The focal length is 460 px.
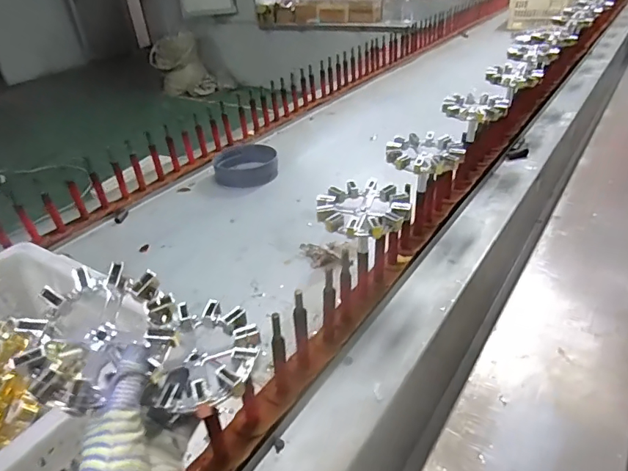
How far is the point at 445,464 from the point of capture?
70.7 cm

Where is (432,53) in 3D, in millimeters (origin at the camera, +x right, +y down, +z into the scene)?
(515, -794, 2022)

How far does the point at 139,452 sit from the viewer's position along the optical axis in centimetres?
31.9

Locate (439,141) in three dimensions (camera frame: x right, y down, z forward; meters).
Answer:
(0.212, -0.158, 0.787)

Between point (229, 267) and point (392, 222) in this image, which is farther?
point (229, 267)

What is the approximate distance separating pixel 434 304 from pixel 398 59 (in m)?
1.403

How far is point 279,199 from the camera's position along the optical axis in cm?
104.0

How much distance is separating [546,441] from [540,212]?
663 mm

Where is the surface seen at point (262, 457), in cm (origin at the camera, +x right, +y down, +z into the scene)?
(-6.0, 25.8, 53.9)

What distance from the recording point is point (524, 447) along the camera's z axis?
710 mm

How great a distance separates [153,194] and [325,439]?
0.768 meters

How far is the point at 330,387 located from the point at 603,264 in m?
0.781

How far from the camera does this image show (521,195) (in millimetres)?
978

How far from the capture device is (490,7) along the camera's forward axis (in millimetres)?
2309

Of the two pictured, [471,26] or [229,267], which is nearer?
[229,267]

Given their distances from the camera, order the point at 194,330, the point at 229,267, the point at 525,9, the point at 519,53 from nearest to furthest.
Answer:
the point at 194,330, the point at 229,267, the point at 519,53, the point at 525,9

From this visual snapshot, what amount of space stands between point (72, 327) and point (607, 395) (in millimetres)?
800

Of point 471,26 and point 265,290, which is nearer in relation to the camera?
point 265,290

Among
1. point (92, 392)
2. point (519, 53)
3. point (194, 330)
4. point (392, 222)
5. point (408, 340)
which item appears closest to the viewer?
point (92, 392)

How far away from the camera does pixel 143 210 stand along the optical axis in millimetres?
1061

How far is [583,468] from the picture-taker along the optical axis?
2.211ft

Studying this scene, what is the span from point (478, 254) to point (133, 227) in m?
0.710

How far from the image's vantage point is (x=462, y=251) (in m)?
0.837
